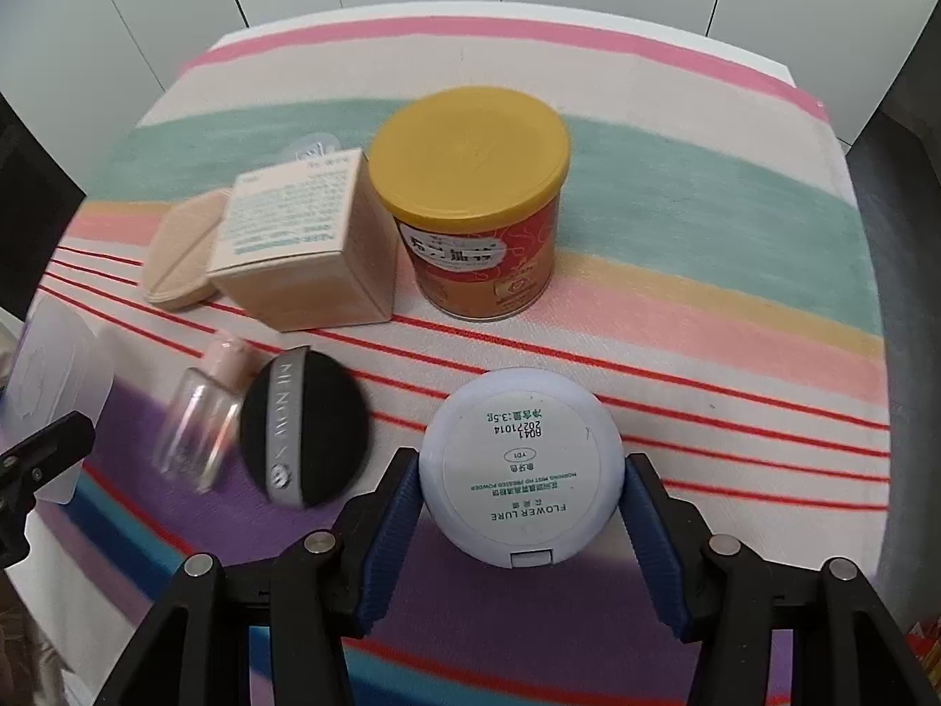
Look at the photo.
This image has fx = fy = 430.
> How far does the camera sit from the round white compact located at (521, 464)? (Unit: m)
0.109 meters or so.
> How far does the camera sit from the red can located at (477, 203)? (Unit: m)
0.105 meters or so.
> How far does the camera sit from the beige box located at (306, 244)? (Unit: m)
0.113 meters or so.
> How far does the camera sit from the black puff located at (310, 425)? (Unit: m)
0.130 meters or so.
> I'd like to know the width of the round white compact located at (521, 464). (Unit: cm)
Probably around 5.5 centimeters.
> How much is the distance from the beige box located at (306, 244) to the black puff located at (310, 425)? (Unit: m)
About 0.059 meters, straight-line.
